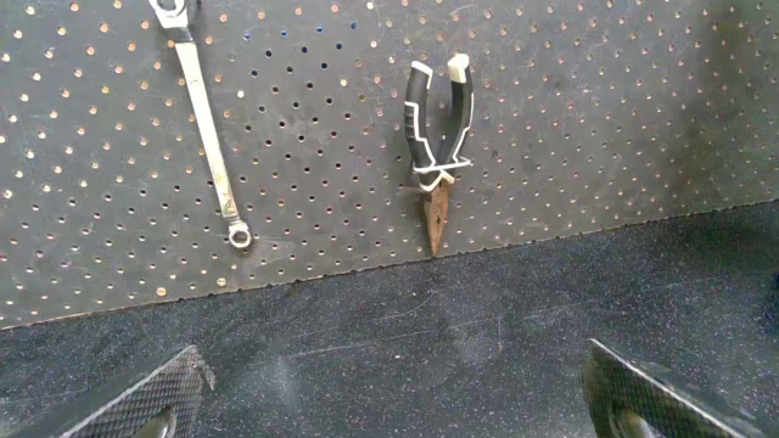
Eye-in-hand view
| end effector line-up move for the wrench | Left 0.146 m; up 0.074 m. |
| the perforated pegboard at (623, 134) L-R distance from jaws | Right 0.203 m. |
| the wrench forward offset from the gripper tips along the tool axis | 0.201 m. |
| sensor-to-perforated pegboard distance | 0.360 m. |
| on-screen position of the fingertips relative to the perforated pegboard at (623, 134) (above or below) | Below. |
